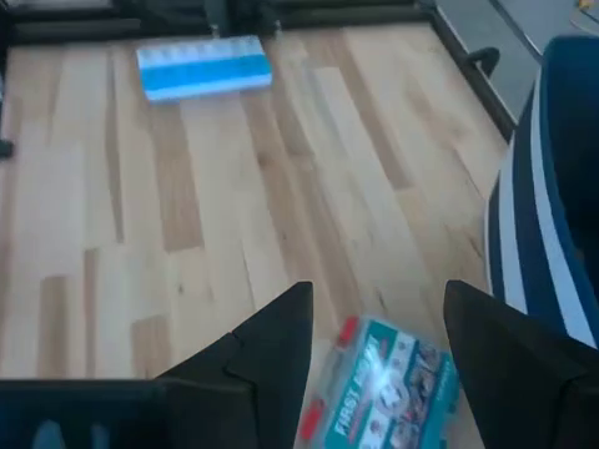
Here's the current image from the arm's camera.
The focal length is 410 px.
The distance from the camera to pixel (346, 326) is 426 mm.
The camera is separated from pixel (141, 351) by 439 mm.
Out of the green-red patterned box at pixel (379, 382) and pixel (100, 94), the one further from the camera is pixel (100, 94).
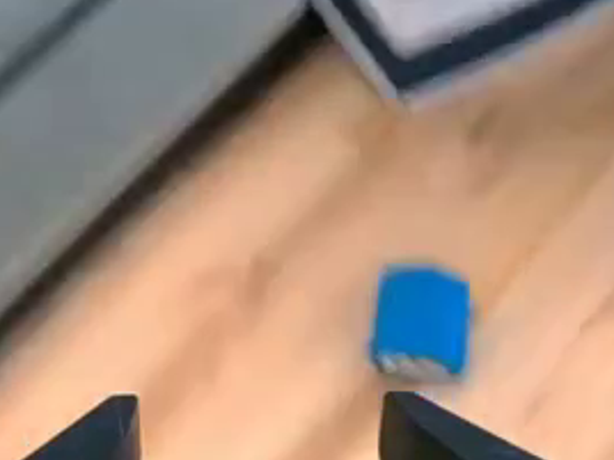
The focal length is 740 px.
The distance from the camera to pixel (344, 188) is 504 mm.
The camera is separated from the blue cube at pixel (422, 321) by 402 mm.
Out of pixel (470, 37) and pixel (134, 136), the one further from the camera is pixel (134, 136).
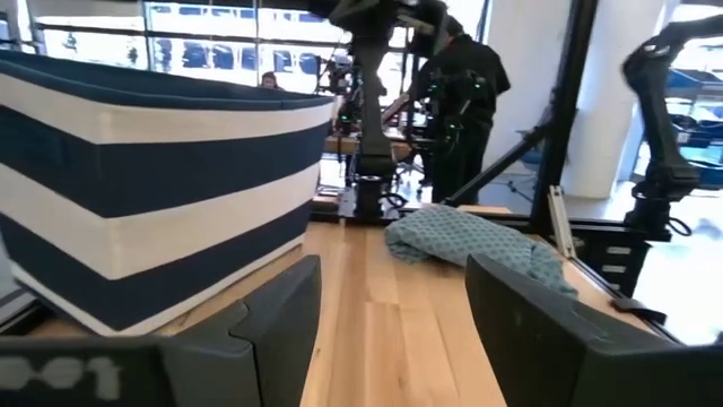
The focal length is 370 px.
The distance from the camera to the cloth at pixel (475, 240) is 593 mm.
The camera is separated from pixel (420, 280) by 559 mm.
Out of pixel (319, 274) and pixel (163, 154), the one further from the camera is pixel (163, 154).
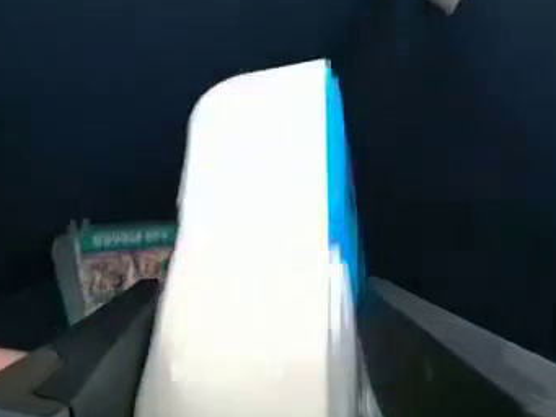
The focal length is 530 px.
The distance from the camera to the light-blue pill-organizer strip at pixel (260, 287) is 85 mm.
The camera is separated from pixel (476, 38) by 302 mm.
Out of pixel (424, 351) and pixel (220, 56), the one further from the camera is pixel (220, 56).
